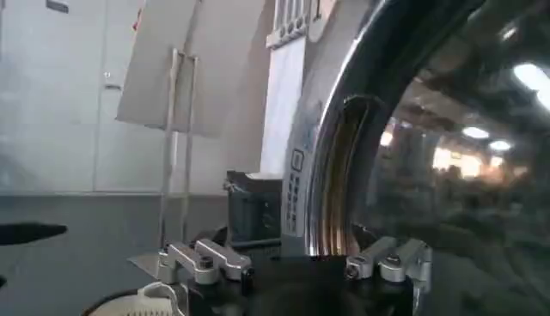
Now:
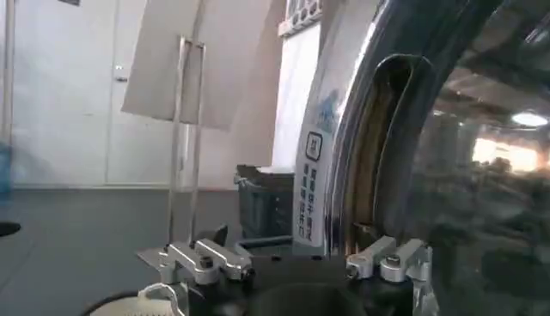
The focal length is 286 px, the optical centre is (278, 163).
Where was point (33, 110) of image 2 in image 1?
[19, 116]
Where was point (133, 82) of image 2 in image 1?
[127, 92]
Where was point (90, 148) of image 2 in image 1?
[78, 154]
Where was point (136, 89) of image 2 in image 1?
[129, 99]
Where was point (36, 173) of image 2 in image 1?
[21, 180]
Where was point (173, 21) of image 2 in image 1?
[166, 34]
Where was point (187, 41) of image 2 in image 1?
[180, 54]
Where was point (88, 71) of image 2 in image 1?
[76, 78]
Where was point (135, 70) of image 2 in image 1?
[129, 81]
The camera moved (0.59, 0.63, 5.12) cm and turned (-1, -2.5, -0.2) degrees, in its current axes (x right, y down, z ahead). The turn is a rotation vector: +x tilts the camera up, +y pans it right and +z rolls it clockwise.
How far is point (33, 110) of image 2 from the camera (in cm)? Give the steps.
In image 1: (19, 116)
Lens distortion: small
With the camera's turn undone = (19, 116) rotated by (1, 2.5, 0.2) degrees = (40, 112)
Shift in x = 40 - 33 = 7 px, too small to triangulate
Depth ≈ 182.4 cm
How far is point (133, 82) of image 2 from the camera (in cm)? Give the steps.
In image 1: (127, 92)
Lens distortion: small
With the camera's turn undone = (127, 92) rotated by (1, 2.5, 0.2) degrees = (142, 88)
Shift in x = 142 - 133 = 9 px, too small to triangulate
Depth ≈ 95.9 cm
